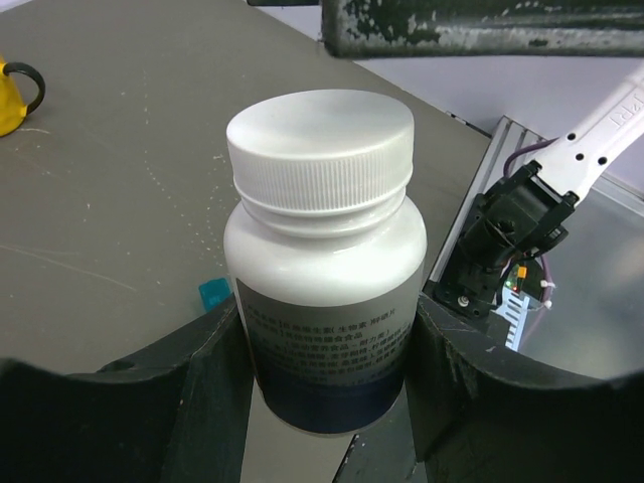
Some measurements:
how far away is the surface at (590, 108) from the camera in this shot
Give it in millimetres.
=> 634 mm.
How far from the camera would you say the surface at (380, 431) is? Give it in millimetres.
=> 385 mm.
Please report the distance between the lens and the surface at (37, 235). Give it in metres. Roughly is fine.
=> 0.41 m.
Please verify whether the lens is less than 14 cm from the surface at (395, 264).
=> Yes.
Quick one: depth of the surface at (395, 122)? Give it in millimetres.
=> 77 mm.
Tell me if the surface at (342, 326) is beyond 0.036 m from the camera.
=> Yes.
